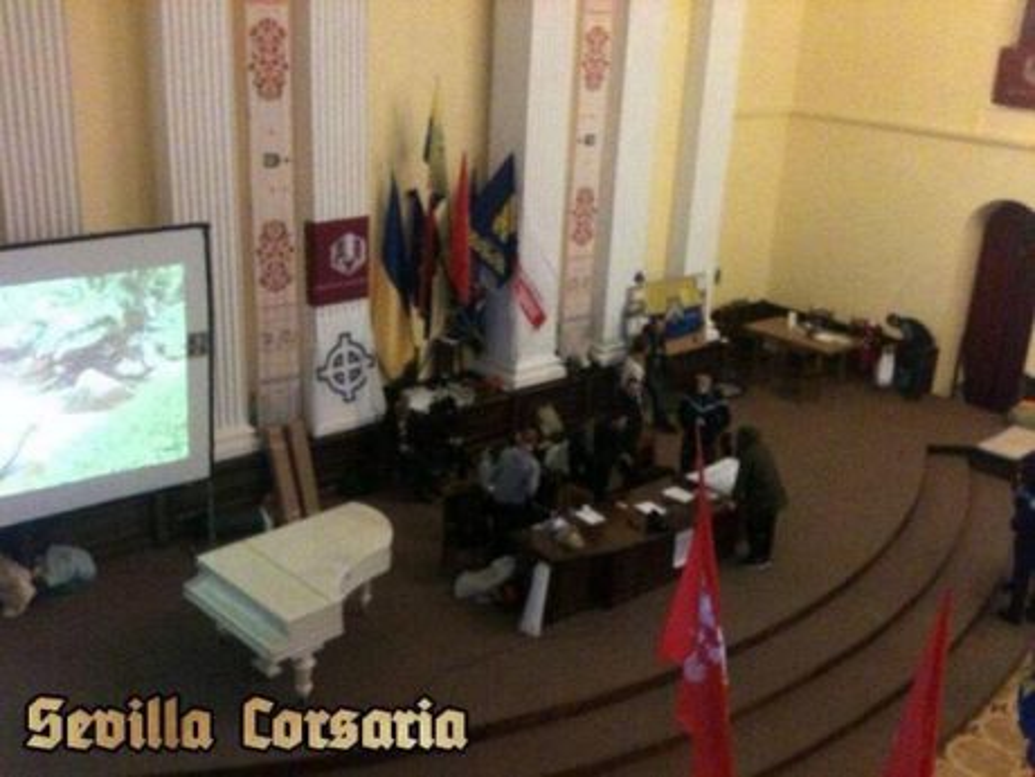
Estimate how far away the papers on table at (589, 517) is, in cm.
1001.6
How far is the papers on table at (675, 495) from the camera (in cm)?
1063.3
